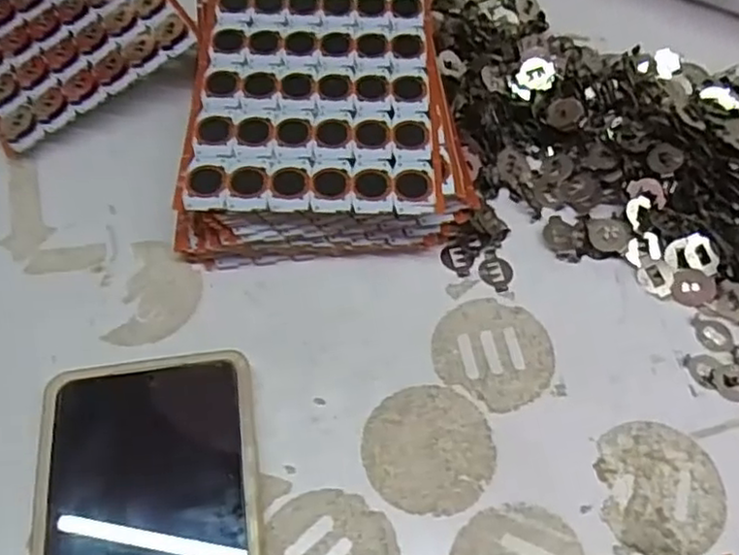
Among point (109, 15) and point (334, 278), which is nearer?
point (334, 278)

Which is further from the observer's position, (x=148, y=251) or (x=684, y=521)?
(x=148, y=251)

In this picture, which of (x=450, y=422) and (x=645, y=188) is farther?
(x=645, y=188)

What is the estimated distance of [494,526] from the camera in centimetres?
26.8

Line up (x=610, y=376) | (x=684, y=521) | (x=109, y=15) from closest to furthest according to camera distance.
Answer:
(x=684, y=521) → (x=610, y=376) → (x=109, y=15)

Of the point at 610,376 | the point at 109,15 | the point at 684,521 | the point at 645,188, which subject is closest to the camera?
the point at 684,521

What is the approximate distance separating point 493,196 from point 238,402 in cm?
16.5

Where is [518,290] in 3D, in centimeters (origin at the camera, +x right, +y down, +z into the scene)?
(7.1, 0.6, 32.2)

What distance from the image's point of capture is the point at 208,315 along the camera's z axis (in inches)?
12.29

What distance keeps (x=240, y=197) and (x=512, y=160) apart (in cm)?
14.7

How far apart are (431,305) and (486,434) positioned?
0.213 feet

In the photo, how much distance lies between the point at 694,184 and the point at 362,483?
21.7 cm

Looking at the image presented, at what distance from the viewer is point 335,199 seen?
296 millimetres

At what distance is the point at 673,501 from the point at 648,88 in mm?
218

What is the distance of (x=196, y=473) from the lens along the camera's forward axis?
265 millimetres

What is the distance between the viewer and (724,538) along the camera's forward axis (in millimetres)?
266

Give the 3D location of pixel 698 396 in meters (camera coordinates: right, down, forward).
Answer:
(0.146, 0.053, 0.299)

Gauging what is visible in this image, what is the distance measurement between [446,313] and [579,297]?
65mm

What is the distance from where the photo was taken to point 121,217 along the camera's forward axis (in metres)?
0.342

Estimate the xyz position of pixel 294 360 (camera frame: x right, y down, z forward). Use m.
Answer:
(-0.033, 0.037, 0.302)

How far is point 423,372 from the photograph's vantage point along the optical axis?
0.986 feet

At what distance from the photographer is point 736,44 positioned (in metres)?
0.418

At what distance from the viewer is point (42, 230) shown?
33.6cm
